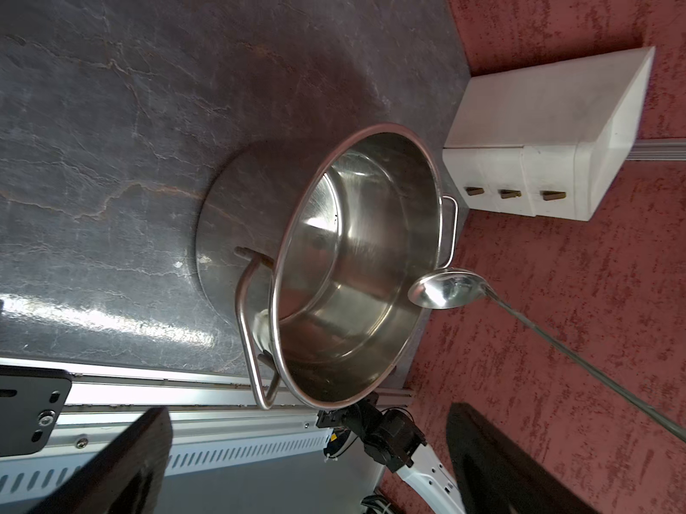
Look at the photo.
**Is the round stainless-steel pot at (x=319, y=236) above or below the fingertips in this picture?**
Above.

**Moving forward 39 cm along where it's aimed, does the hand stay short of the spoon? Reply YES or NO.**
NO.

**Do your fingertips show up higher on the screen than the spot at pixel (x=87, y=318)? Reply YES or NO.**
NO.

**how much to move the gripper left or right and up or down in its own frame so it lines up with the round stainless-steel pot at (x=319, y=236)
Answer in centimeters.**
Right 1.6 cm, down 9.2 cm.

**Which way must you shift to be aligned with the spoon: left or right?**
Right.

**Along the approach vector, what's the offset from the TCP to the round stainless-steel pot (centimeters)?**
About 35.3 cm.

